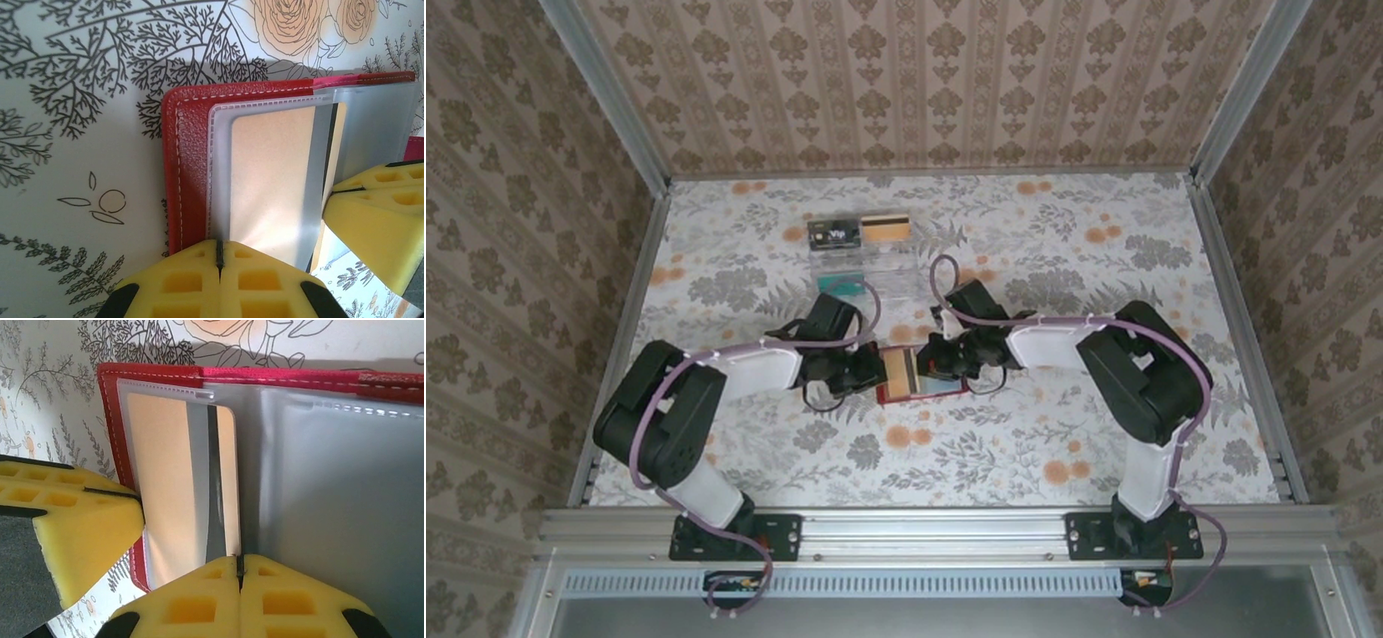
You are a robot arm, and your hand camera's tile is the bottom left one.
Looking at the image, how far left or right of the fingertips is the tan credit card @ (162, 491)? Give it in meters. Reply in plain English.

Taken left-right from the claw, the tan credit card @ (162, 491) is located 0.028 meters left.

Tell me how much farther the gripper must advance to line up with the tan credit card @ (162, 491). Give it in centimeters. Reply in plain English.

The forward offset of the tan credit card @ (162, 491) from the gripper's fingertips along the approach axis is 3.3 centimeters.

